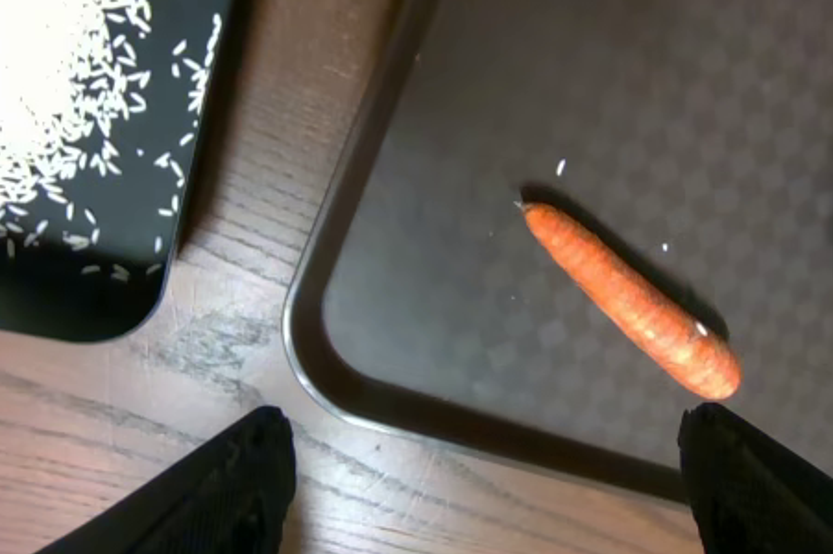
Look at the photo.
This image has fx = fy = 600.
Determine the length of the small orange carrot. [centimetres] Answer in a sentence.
The estimate for the length of the small orange carrot is 12 centimetres.

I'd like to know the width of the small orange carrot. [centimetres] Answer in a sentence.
A grasp on the small orange carrot requires a jaw opening of about 2 centimetres.

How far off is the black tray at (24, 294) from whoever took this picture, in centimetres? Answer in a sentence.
The image puts the black tray at (24, 294) at a depth of 22 centimetres.

